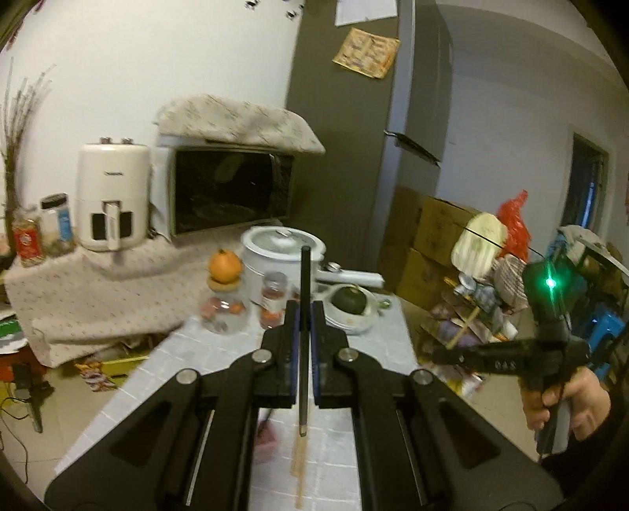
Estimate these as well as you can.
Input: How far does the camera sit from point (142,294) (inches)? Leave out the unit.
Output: 23.5
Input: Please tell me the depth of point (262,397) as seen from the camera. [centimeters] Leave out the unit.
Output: 6.1
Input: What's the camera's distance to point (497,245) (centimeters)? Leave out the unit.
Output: 53.0
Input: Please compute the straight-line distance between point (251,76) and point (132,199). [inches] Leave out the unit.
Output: 30.3
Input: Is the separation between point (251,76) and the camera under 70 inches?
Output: Yes.
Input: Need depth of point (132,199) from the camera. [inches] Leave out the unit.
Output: 20.5
